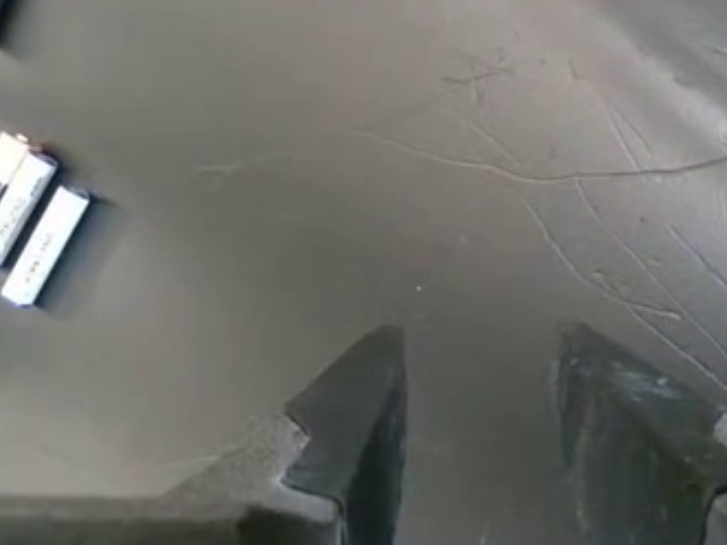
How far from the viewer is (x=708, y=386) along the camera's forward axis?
0.474 ft

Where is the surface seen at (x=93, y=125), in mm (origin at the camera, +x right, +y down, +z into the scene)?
(-94, -51, 250)

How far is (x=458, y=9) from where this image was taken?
0.617ft

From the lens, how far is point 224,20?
0.23 m

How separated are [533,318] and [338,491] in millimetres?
106

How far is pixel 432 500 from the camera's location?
16.9cm

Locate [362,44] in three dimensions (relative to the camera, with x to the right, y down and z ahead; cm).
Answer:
(0.0, -6.5, 20.1)

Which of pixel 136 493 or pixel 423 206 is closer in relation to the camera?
pixel 423 206

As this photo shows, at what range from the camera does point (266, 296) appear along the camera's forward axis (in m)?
0.20

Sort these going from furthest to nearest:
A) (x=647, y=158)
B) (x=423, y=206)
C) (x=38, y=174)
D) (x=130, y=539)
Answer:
(x=38, y=174) → (x=423, y=206) → (x=647, y=158) → (x=130, y=539)

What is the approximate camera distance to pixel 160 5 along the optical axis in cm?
24.5

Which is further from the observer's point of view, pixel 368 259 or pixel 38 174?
pixel 38 174

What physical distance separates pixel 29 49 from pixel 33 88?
0.02m

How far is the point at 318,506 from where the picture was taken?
6.3 centimetres

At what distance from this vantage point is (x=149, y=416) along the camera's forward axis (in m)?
0.21

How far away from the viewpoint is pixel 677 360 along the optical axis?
14.8 centimetres

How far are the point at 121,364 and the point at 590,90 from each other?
15.8 centimetres

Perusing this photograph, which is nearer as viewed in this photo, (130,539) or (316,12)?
(130,539)

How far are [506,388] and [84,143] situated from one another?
0.566ft

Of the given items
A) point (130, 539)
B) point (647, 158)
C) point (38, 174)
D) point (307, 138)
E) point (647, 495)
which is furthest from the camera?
point (38, 174)

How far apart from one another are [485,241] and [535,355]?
3.0cm

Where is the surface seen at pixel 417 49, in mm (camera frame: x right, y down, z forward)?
(15, -62, 193)
